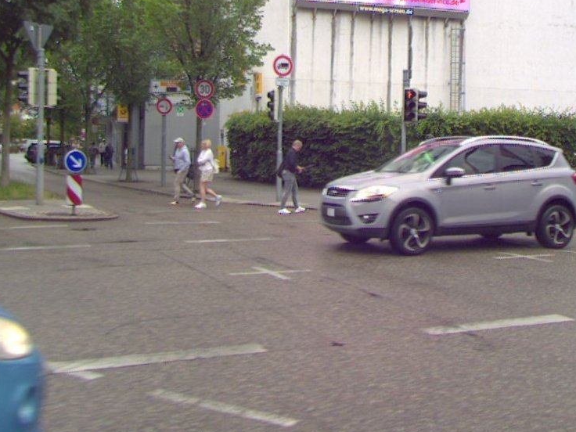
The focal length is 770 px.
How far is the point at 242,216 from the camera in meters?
15.8

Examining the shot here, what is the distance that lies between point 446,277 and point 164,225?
624 centimetres

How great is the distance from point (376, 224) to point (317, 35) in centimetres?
2797

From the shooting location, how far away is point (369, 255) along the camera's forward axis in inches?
405

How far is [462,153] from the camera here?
13040mm

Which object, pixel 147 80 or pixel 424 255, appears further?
pixel 147 80

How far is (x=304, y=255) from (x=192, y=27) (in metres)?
15.1

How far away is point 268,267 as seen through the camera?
9320 mm

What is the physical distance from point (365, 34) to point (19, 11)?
21.5 meters

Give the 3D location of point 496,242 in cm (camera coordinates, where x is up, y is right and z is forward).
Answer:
(-39, 323, 1184)

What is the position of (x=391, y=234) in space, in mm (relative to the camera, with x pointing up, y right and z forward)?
(-288, 1713, 12675)

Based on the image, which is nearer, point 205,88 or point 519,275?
point 519,275

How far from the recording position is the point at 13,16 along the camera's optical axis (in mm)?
21480

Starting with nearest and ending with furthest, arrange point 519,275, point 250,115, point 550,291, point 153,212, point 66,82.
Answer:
point 550,291 → point 519,275 → point 153,212 → point 250,115 → point 66,82

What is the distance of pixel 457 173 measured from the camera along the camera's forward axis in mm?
11238

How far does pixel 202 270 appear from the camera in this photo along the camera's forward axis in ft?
29.2

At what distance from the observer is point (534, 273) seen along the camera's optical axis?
29.2 feet

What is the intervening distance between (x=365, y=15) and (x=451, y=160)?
28.5m

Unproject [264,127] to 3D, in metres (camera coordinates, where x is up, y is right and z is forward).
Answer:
(3.29, -0.88, 29.95)

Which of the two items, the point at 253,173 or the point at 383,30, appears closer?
the point at 253,173

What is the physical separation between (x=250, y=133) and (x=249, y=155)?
1.45 meters

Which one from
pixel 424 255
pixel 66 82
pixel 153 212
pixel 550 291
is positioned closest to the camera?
pixel 550 291

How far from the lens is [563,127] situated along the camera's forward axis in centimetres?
2296
